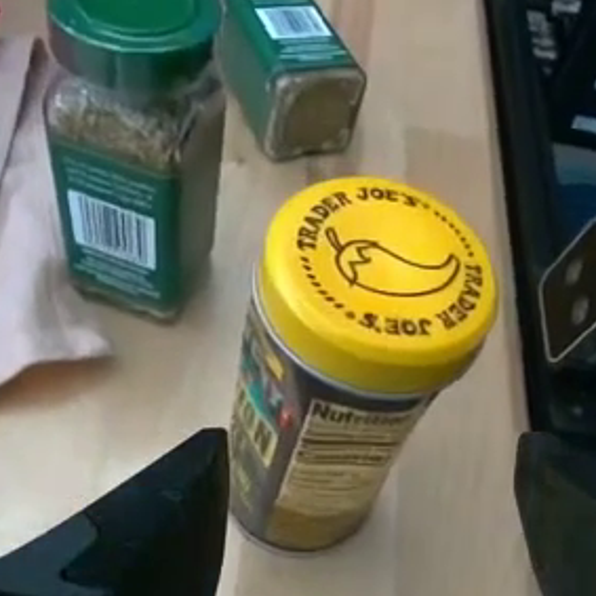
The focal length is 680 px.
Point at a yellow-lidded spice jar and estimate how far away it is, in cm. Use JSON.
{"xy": [375, 293], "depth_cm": 12.9}
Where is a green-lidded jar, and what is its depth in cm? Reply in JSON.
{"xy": [135, 89], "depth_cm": 17.3}
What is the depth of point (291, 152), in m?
0.31
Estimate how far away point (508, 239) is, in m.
0.32
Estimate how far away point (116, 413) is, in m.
0.23
